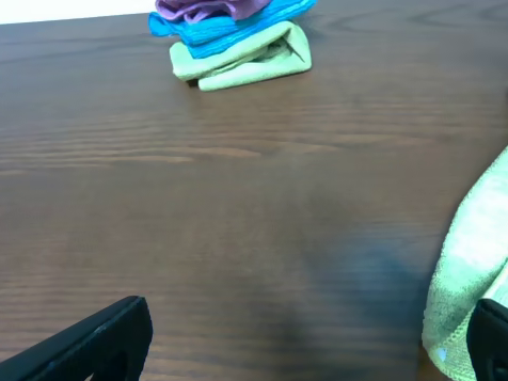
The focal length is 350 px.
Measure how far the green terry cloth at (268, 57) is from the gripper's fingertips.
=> 35.3 cm
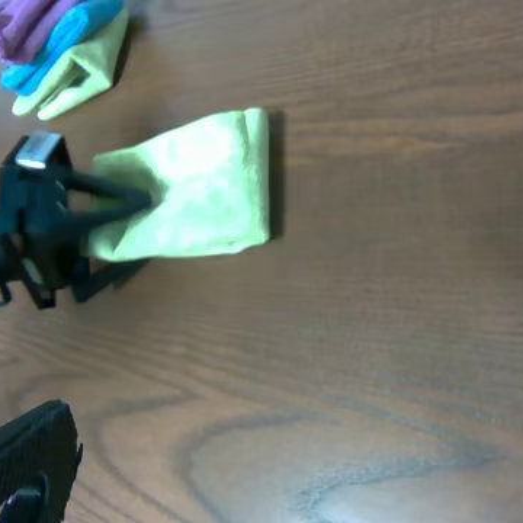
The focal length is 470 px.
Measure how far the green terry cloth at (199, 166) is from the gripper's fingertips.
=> 29.7 cm
